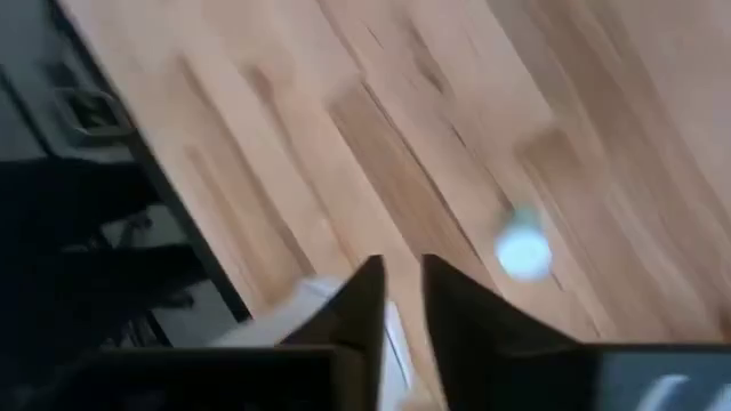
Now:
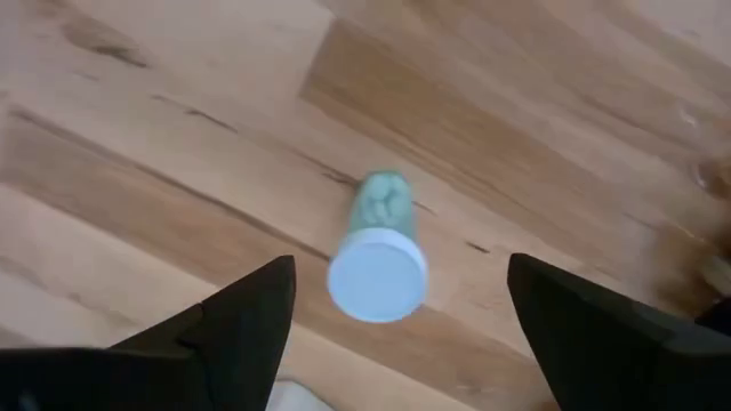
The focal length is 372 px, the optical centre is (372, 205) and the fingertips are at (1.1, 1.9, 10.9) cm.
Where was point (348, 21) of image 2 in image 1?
[563, 130]
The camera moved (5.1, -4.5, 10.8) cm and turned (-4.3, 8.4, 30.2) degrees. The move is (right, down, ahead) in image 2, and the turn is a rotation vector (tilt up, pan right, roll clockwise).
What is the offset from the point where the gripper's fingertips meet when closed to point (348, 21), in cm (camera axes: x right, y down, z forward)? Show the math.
Same point in image 1: (563, 130)
Lens distortion: small
Without the rotation = (563, 130) rotated by (4.3, -8.4, -30.2) degrees = (437, 36)
Disparity in x = 437 - 348 = 89 px
Pixels from centre = 437 - 372 = 65 px
Depth = (focal length * move right - pixels from centre * move ahead) / disparity = (372 * 5.1 - 65 * 10.8) / 89 = (1897.2 - 702) / 89 = 1195.2 / 89 = 13.4 cm
Right of the camera = (x - centre x) * depth / focal length = (348 - 372) * 13.4 / 372 = -0.9 cm
Down from the camera = (y - centre y) * depth / focal length = (21 - 205) * 13.4 / 372 = -6.6 cm
From the fingertips = (right, down, depth) - fingertips = (-0.9, -6.6, 13.4) - (1.1, 1.9, 10.9) = (-2.0, -8.5, 2.5) cm
Between the fingers? no
